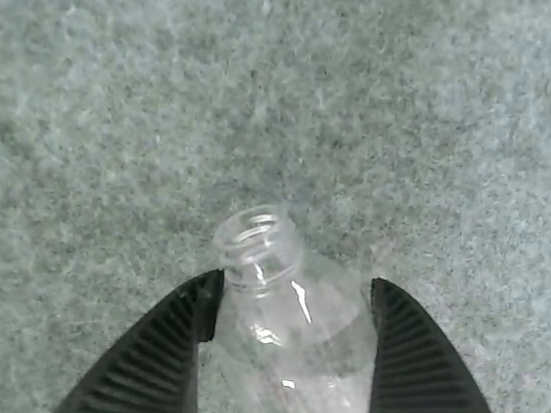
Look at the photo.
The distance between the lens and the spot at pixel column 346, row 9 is 14.1 cm.
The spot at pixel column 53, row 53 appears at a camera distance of 12.8 cm.
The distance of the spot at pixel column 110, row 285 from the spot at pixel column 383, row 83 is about 10.7 cm.
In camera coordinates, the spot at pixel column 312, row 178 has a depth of 14.6 cm.
